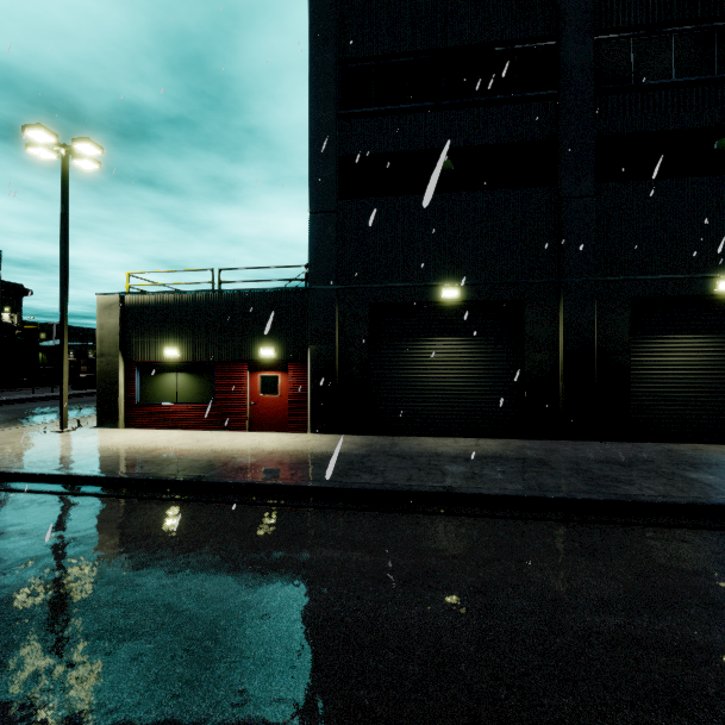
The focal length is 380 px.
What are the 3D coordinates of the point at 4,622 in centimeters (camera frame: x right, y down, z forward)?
(-367, 266, 388)

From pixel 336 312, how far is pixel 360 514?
7.46m

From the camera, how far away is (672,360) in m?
11.8

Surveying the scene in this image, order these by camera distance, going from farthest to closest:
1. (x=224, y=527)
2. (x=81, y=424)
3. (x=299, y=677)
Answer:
(x=81, y=424) > (x=224, y=527) > (x=299, y=677)

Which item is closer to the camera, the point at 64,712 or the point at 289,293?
the point at 64,712

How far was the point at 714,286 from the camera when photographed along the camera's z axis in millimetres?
11354

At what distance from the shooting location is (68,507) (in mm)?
6947

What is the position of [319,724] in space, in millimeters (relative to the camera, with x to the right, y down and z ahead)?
(-315, 2648, 2802)

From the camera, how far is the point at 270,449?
10.5 metres

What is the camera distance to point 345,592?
441 centimetres

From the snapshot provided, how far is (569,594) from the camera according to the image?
4375mm

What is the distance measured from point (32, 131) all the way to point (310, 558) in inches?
619

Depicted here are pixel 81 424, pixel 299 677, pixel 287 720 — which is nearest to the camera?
pixel 287 720

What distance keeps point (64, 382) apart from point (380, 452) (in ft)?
37.4

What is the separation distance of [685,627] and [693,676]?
0.73m

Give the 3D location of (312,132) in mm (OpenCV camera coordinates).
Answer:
(-1693, -7738, 12775)

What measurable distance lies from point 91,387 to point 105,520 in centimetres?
3674

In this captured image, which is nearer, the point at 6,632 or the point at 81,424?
the point at 6,632

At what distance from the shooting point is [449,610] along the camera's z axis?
4.10m

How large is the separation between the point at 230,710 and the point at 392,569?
2.41 meters

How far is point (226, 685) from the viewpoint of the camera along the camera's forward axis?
3.14m

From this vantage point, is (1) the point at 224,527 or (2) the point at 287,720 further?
(1) the point at 224,527

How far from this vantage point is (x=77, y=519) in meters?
6.42
